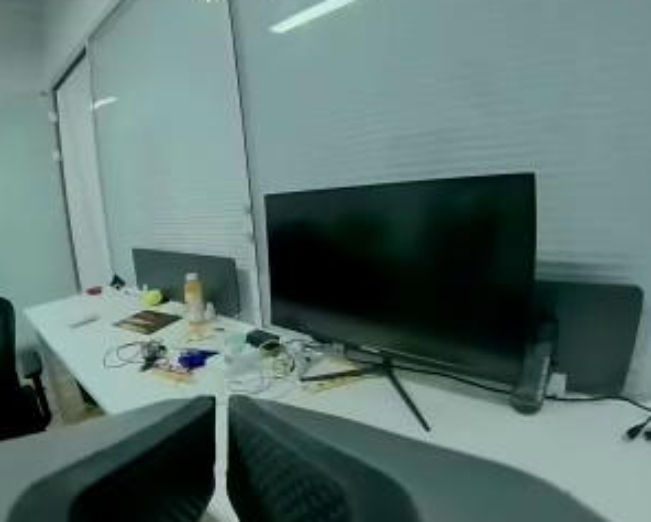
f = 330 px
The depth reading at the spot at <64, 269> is 2.269 meters.
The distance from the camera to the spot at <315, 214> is 0.779 meters.
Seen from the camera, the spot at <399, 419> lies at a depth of 0.672 meters.
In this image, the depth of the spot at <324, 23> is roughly 0.820 meters.
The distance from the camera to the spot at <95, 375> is 0.780 meters.
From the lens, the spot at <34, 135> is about 1.975 meters away.
